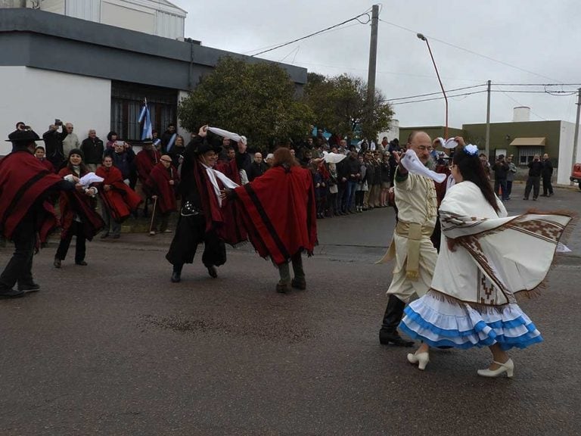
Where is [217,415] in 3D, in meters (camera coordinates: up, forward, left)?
(-1.28, 4.15, 0.47)

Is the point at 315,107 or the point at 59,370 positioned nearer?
the point at 59,370

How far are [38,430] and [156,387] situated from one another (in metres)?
0.91

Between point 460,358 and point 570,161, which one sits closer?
point 460,358

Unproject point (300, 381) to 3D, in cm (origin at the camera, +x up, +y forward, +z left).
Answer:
(-122, 479, -8)

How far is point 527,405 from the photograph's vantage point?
4.38 meters

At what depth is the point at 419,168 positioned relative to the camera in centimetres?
510

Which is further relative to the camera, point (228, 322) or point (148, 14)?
point (148, 14)

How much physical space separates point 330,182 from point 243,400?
41.1 feet

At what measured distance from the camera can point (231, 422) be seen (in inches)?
159

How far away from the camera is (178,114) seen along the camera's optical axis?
19859 mm

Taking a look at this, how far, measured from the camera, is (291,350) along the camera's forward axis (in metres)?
5.57

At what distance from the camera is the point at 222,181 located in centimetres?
836

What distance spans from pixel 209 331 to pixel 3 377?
74.5 inches

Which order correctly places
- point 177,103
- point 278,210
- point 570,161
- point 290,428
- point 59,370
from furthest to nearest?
point 570,161
point 177,103
point 278,210
point 59,370
point 290,428

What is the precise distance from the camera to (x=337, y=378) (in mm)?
4875

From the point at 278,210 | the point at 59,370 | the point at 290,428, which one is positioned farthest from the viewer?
the point at 278,210

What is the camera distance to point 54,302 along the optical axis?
7.25 m

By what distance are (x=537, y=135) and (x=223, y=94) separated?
40701 mm

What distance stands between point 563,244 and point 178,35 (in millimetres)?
23252

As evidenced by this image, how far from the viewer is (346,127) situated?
79.4ft

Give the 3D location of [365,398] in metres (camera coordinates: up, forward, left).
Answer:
(-1.25, 4.48, -0.52)

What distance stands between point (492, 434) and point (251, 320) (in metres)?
3.10
